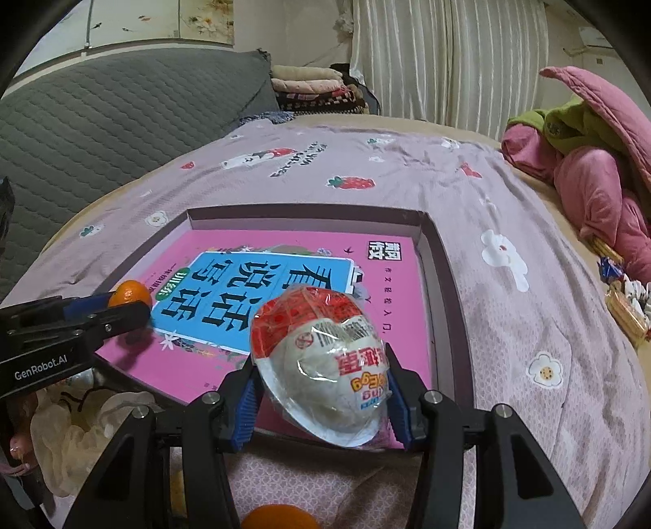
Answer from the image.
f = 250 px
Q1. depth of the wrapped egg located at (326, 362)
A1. Around 3.0 in

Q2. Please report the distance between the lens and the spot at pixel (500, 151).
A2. Around 24.2 in

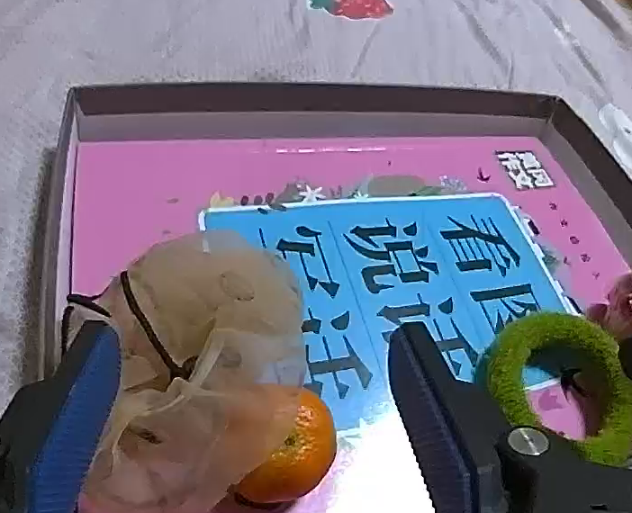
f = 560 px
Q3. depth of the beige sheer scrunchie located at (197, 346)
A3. Around 5.9 in

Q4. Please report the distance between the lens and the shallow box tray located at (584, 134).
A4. Around 12.6 in

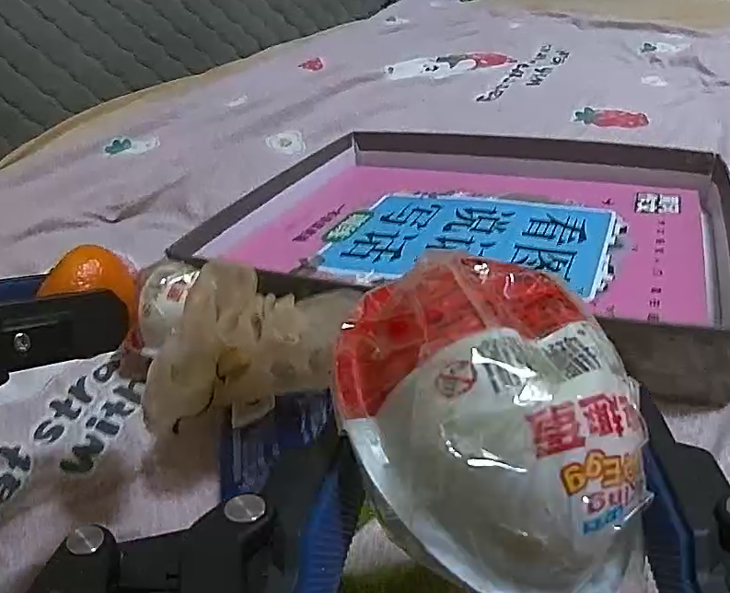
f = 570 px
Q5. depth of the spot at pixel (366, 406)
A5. Around 3.6 in

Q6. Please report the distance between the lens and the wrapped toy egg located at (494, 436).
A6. Around 3.0 in

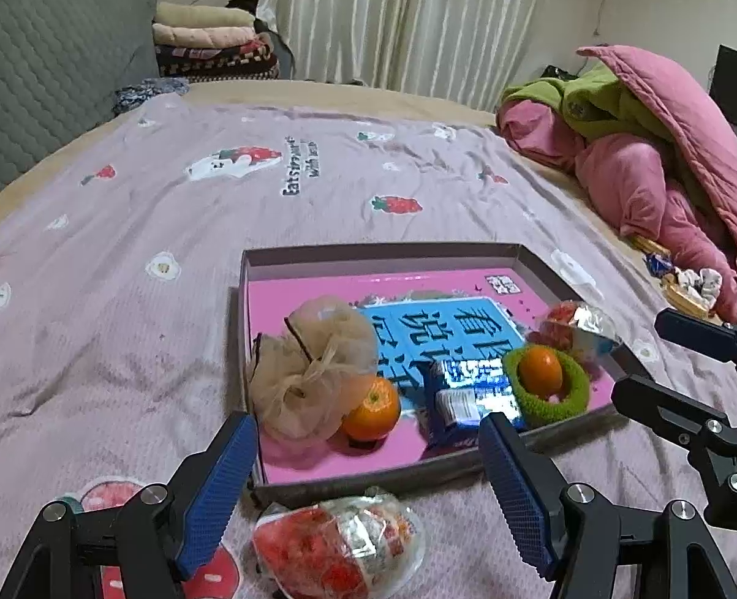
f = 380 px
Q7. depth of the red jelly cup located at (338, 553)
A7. Around 4.9 in

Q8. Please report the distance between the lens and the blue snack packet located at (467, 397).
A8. Around 8.6 in

